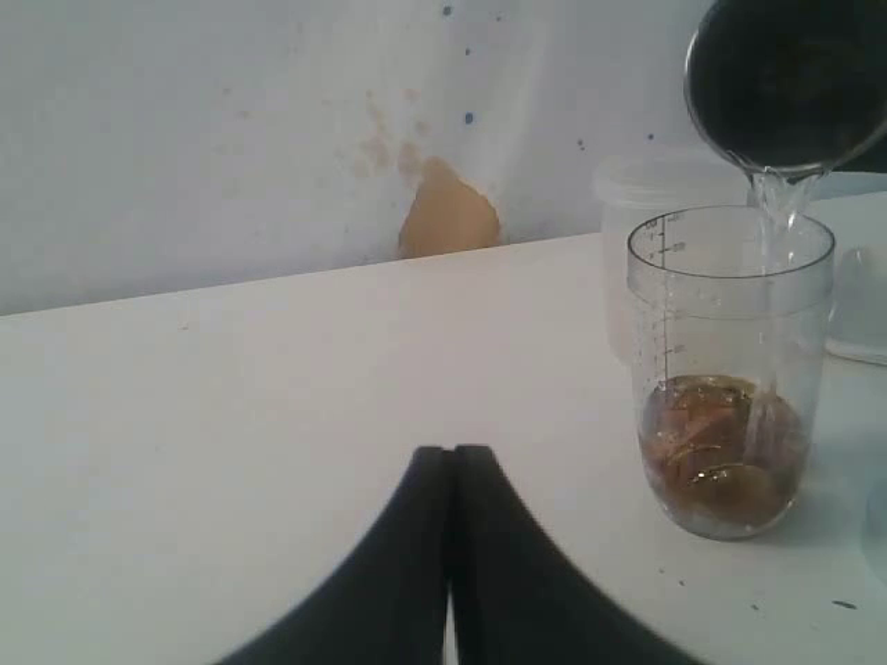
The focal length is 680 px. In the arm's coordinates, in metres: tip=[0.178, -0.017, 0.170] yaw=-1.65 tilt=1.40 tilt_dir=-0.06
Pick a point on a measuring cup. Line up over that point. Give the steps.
Measuring cup: at (728, 376)
Spot straight below the gripper: below the picture
Error right in the picture ≈ 0.109 m
Error up in the picture ≈ 0.150 m
Picture right, in the arm's axes = (cos(yaw), sin(yaw)) = (cos(-1.65), sin(-1.65)) = (-0.079, -0.997)
Picture up, in the arm's axes = (-sin(yaw), cos(yaw)) = (0.997, -0.079)
Move = error right * picture right + error up * picture up = 0.109 * (-0.079, -0.997) + 0.150 * (0.997, -0.079) = (0.141, -0.121) m
Target = tip + move = (0.178, -0.017) + (0.141, -0.121) = (0.319, -0.138) m
Distance to move = sqrt(0.141^2 + (-0.121)^2) = 0.186 m
Lined up before moving (within 0.02 m)? 0.186 >= 0.02, so no
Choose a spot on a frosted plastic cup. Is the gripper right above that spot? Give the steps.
Frosted plastic cup: at (642, 194)
Spot straight below the gripper: below the picture
Error right in the picture ≈ 0.111 m
Error up in the picture ≈ 0.306 m
Picture right, in the arm's axes = (cos(yaw), sin(yaw)) = (cos(-1.65), sin(-1.65)) = (-0.079, -0.997)
Picture up, in the arm's axes = (-sin(yaw), cos(yaw)) = (0.997, -0.079)
Move = error right * picture right + error up * picture up = 0.111 * (-0.079, -0.997) + 0.306 * (0.997, -0.079) = (0.296, -0.135) m
Target = tip + move = (0.178, -0.017) + (0.296, -0.135) = (0.474, -0.152) m
Distance to move = sqrt(0.296^2 + (-0.135)^2) = 0.325 m
Lined up (within 0.02 m)? 0.325 >= 0.02, so no
